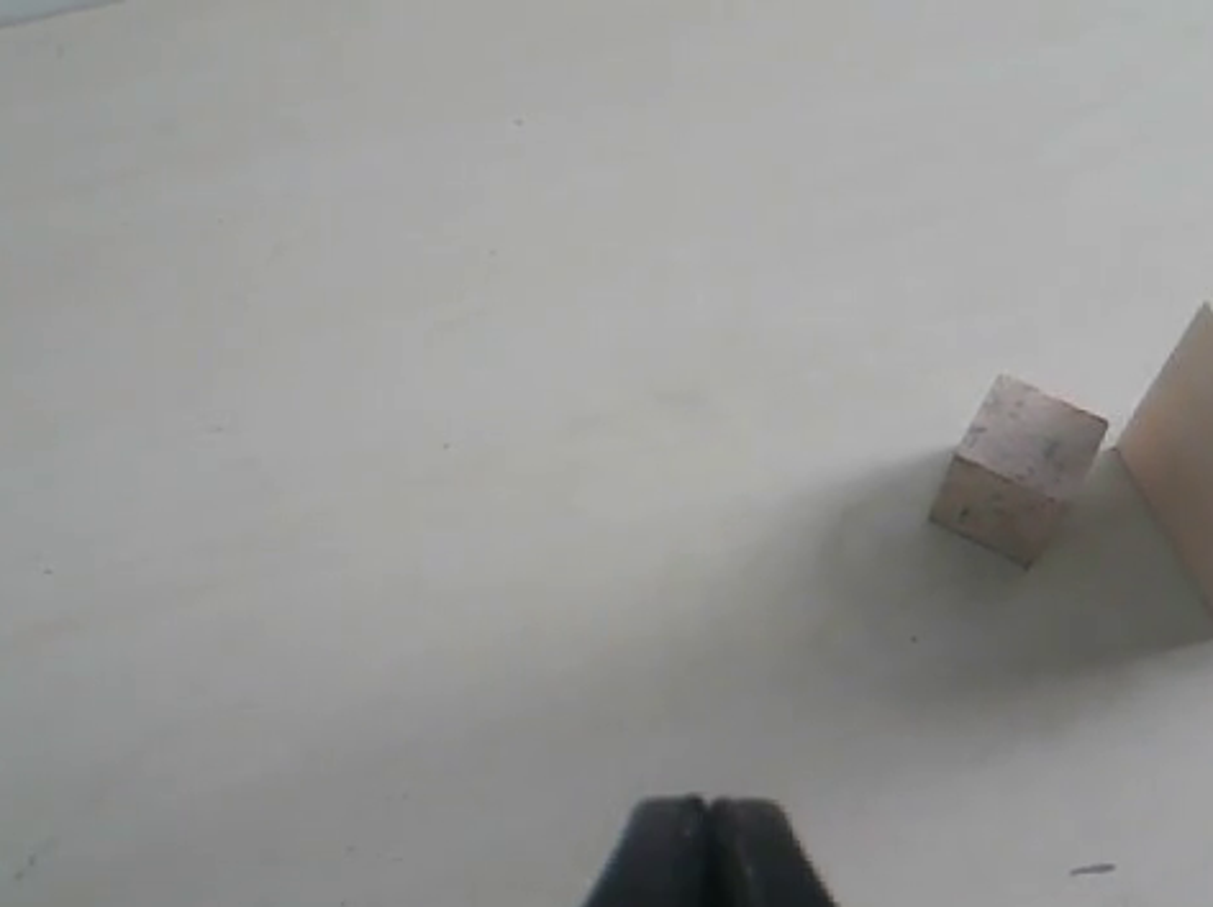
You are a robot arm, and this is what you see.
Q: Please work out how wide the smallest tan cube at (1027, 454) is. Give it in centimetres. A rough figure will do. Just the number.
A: 4
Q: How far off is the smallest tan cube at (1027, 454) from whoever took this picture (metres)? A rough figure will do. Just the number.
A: 0.40
